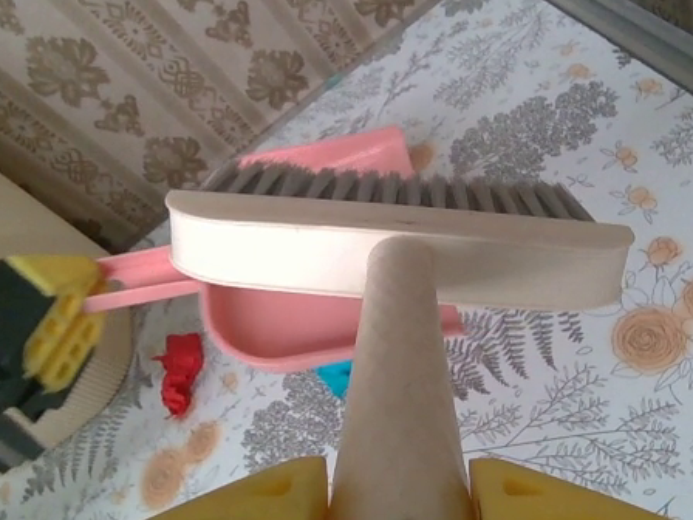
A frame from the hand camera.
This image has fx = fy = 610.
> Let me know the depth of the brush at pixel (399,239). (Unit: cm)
18.3
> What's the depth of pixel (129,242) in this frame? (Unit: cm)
70.1
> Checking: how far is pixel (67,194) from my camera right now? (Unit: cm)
63.8
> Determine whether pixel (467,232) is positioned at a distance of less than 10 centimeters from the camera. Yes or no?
no
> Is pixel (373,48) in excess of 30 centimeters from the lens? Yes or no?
yes
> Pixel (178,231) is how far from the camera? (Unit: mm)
196
